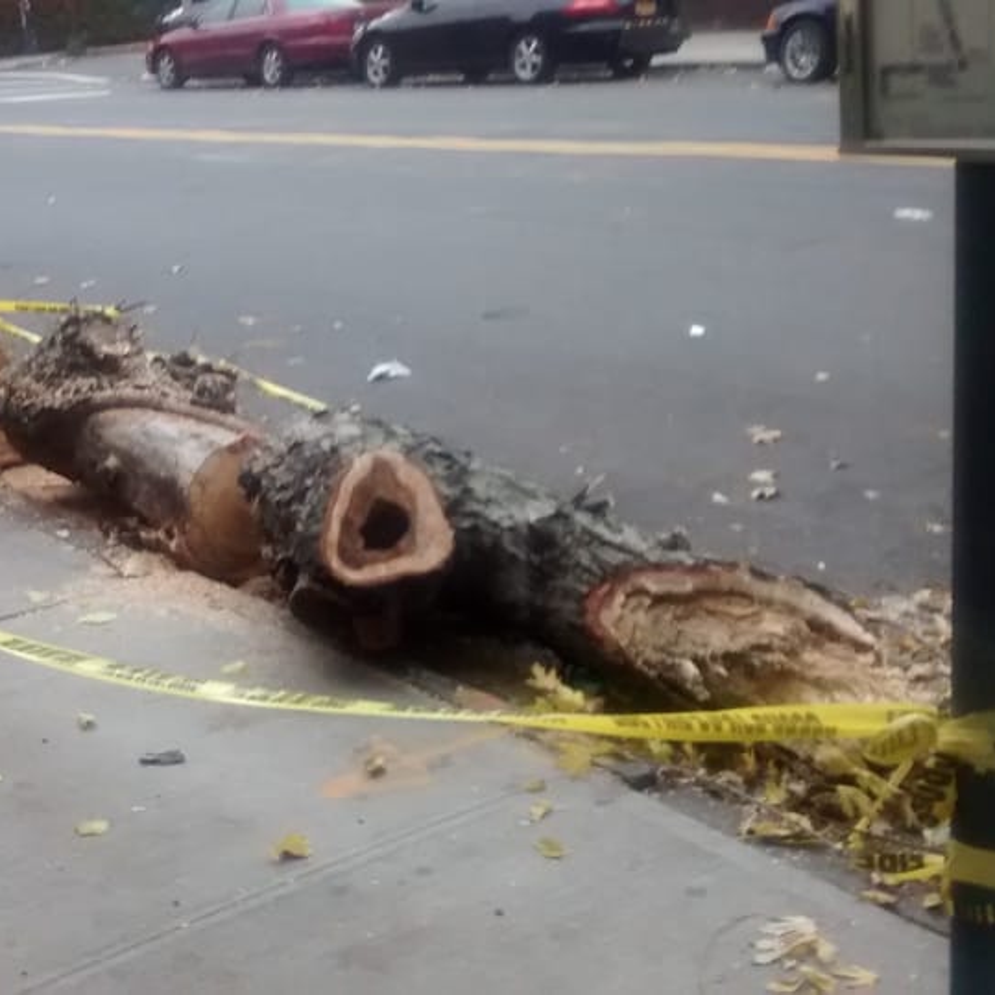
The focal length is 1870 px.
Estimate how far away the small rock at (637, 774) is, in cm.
446.5
